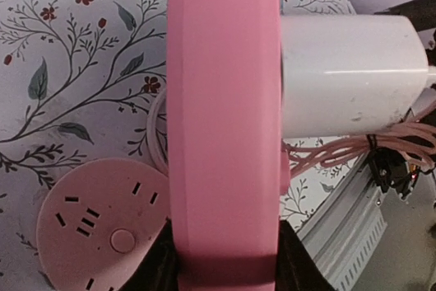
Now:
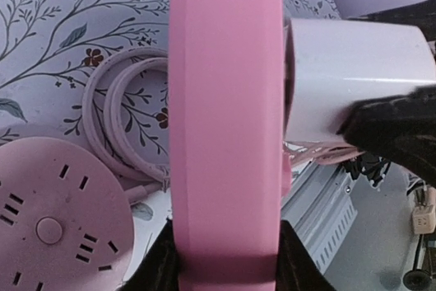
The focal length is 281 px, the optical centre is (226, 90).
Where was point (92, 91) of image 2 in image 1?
[155, 116]
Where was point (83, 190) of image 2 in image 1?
[153, 204]
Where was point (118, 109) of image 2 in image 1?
hidden
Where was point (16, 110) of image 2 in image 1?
[83, 133]
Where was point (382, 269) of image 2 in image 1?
[410, 281]
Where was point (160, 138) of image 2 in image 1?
hidden
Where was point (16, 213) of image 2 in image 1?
[92, 225]
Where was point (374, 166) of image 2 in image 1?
[402, 179]
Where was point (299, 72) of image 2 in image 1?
moved
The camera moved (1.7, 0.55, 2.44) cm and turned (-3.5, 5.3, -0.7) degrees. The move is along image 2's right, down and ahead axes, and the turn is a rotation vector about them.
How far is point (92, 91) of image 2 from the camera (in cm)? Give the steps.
Match in image 1: (155, 116)
Lens distortion: too large to triangulate
Estimated depth ≈ 18.0 cm
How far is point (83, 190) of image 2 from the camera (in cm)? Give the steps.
Match in image 1: (153, 204)
Lens distortion: too large to triangulate
Estimated depth ≈ 13.1 cm
